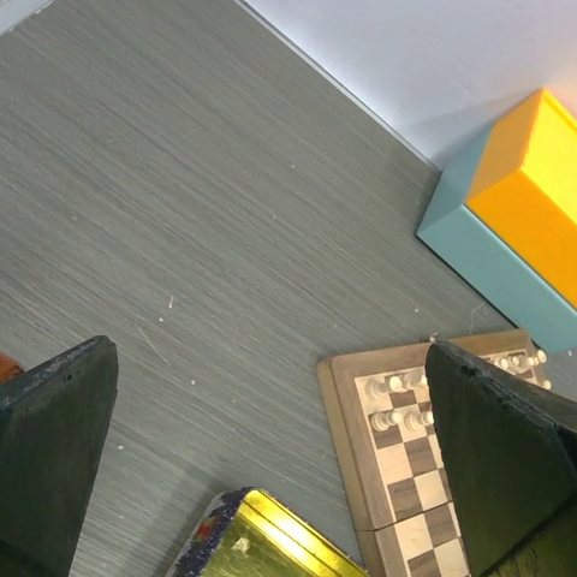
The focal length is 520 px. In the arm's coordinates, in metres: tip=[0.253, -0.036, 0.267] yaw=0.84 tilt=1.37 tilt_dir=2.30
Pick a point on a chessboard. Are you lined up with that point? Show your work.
Chessboard: at (373, 381)
Going straight down, the gripper lands at: (87, 466)
Offset right in the image ≈ 0.225 m
Offset up in the image ≈ 0.085 m
Image right, in the arm's axes = (cos(yaw), sin(yaw)) = (cos(0.84), sin(0.84)) = (0.667, 0.745)
Image up, in the arm's axes = (-sin(yaw), cos(yaw)) = (-0.745, 0.667)
Move = offset right · image right + offset up · image up = 0.225 · (0.667, 0.745) + 0.085 · (-0.745, 0.667) = (0.087, 0.224) m
New position = tip + move = (0.253, -0.036) + (0.087, 0.224) = (0.340, 0.188) m
Length of the move = √(0.087² + 0.224²) = 0.240 m
Lined up (within 0.02 m)? 0.240 ≥ 0.02, so no
